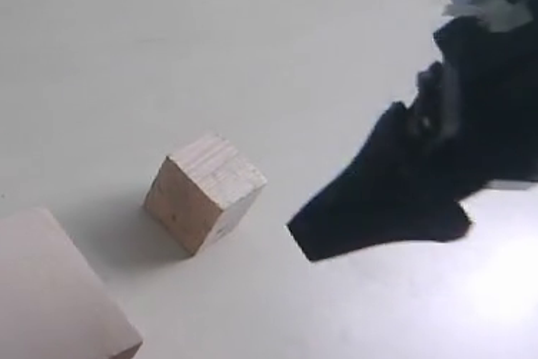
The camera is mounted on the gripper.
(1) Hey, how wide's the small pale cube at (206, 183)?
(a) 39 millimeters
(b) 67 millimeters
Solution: (b)
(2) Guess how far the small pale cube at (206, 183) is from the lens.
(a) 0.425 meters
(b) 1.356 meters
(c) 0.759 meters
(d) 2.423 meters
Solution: (a)
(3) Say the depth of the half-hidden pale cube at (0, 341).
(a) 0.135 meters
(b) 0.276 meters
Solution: (b)
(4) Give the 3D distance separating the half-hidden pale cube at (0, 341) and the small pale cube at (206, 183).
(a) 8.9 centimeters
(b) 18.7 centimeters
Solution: (b)
